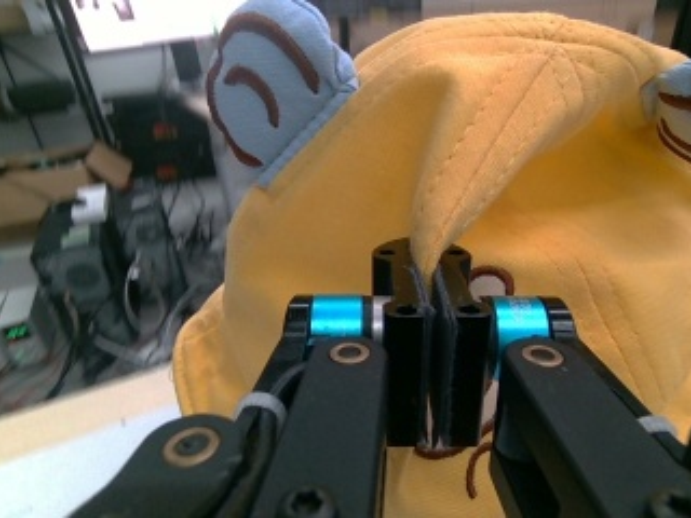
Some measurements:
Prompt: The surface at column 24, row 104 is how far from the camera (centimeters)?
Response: roughly 241.8 cm

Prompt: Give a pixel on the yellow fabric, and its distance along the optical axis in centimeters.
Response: column 573, row 203, 14.9 cm

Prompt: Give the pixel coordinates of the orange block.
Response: orange block not found

